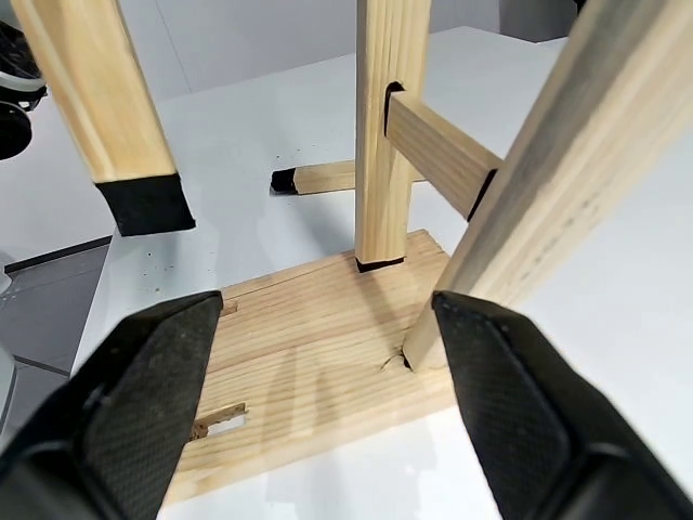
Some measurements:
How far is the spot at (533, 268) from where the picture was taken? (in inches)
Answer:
Approximately 4.6 inches
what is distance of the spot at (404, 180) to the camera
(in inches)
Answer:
Approximately 8.7 inches
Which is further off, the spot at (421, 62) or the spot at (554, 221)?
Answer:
The spot at (421, 62)
